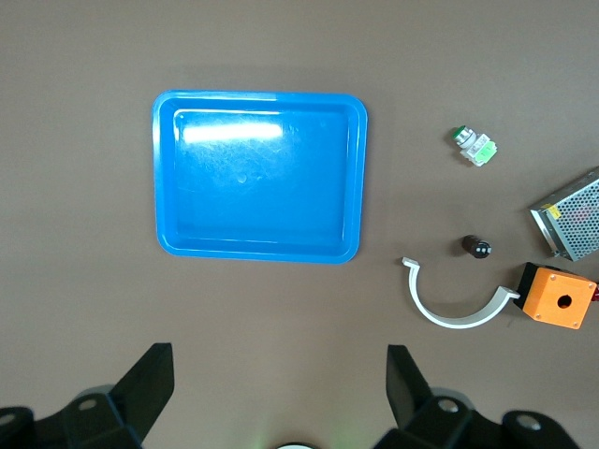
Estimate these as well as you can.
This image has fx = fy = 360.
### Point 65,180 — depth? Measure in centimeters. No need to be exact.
62cm

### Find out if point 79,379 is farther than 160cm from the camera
no

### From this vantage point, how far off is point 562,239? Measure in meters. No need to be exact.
0.56m

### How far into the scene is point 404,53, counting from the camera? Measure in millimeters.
548mm

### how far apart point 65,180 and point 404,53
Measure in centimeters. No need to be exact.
59cm

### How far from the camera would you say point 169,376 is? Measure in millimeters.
150mm

